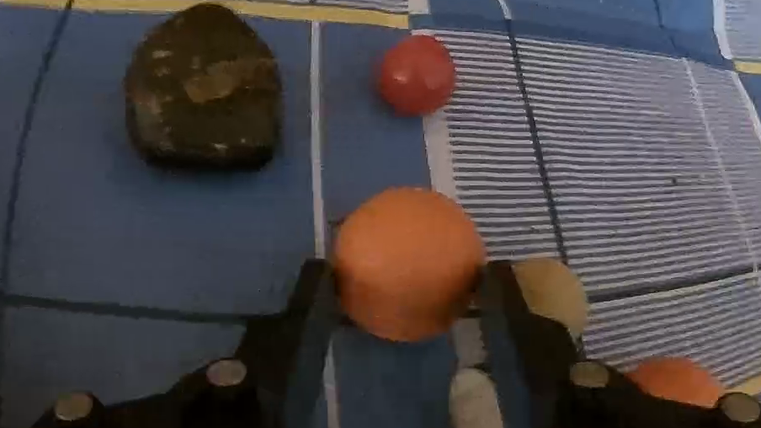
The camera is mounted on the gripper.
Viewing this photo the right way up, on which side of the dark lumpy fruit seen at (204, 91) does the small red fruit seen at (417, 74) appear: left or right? Right
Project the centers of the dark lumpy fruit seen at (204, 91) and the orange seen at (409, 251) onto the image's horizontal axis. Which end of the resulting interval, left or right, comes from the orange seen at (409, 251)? Right
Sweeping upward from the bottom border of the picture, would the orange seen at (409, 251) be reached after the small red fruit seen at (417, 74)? No
